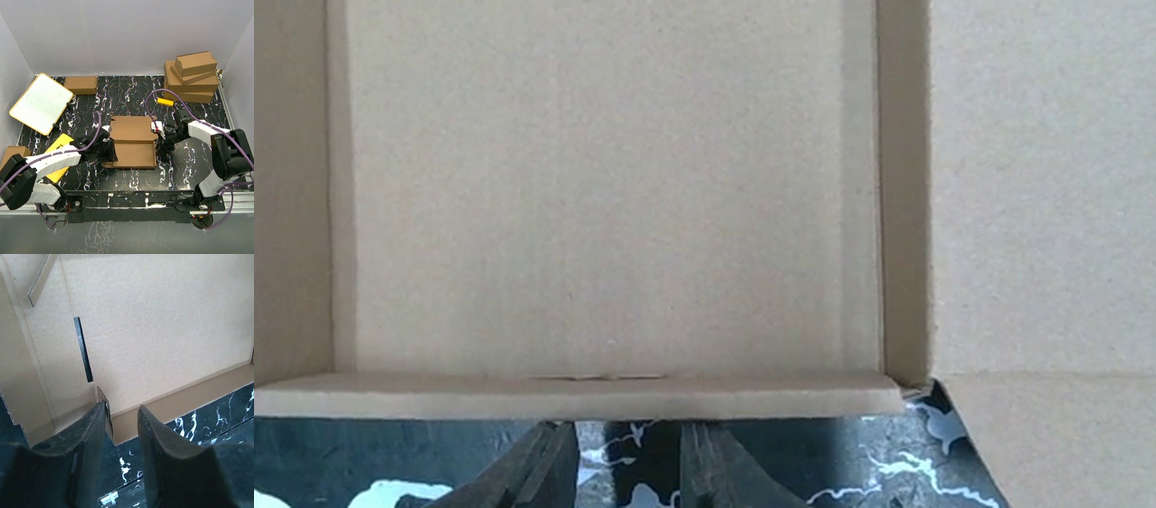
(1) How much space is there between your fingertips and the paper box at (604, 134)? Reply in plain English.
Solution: 7.0 cm, roughly.
